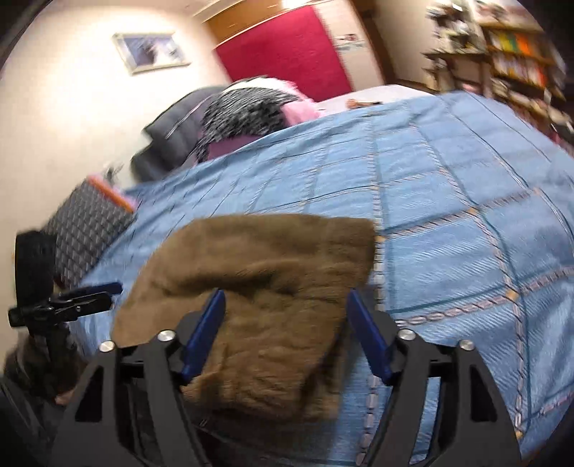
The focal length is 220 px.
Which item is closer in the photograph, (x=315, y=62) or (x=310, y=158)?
(x=310, y=158)

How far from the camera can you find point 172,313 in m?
0.186

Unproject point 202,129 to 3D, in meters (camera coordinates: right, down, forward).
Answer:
(-0.664, -0.848, 1.550)

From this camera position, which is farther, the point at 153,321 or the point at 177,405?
the point at 153,321

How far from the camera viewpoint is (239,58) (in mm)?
2744

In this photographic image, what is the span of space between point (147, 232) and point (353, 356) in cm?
72.3

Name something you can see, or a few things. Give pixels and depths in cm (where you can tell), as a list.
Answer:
- pants (273, 273): 16.8 cm
- checked cushion (86, 230)

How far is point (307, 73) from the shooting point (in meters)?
2.777

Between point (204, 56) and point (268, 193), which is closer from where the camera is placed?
point (268, 193)

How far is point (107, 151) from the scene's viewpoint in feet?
3.641

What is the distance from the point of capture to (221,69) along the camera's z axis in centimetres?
284.4

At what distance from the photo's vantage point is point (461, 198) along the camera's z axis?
0.753 feet

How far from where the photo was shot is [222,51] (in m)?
2.678

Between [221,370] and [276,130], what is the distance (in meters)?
1.173

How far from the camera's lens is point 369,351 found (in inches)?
3.01

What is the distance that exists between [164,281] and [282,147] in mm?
576

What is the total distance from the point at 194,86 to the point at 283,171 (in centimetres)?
263.0

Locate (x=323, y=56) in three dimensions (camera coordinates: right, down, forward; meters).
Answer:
(0.603, -2.755, 2.553)
